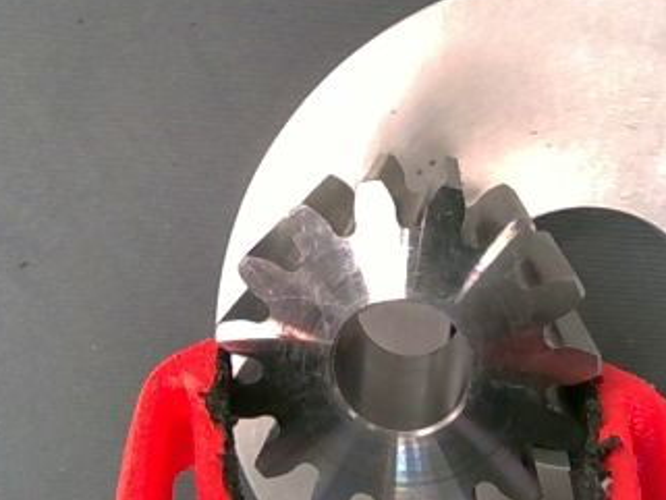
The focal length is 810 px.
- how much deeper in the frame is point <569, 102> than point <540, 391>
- approx. 5 cm
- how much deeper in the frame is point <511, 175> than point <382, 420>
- approx. 5 cm
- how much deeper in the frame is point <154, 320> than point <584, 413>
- approx. 7 cm
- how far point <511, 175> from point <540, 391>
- approx. 6 cm
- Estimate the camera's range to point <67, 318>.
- approx. 16 cm
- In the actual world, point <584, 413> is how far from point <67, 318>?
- approx. 10 cm
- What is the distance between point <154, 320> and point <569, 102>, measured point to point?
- approx. 9 cm
